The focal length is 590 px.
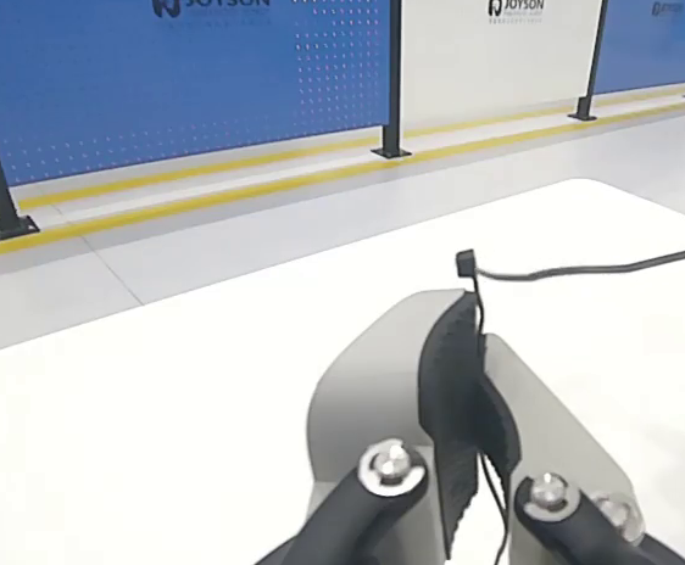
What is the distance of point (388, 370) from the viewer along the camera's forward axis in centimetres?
10.8

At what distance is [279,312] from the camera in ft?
1.521

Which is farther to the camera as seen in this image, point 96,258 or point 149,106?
point 149,106

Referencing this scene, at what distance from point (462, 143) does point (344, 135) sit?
0.620m

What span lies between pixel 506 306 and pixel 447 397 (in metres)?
0.364

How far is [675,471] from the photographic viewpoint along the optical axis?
0.296 metres

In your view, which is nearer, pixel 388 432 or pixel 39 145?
pixel 388 432

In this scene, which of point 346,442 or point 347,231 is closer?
point 346,442

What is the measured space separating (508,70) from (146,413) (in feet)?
9.260

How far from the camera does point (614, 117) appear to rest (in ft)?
10.776

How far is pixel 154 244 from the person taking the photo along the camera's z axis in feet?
6.349

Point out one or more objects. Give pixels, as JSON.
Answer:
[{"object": "strap", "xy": [623, 267]}]

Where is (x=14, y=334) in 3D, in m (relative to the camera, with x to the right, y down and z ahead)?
(-0.770, 0.127, 1.526)

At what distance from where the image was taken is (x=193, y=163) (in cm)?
230.8

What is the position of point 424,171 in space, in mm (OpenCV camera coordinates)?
(350, -474, 2505)

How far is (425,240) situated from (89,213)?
1.755 m

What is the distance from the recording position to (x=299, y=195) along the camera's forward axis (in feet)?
7.337

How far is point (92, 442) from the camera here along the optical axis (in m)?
0.354
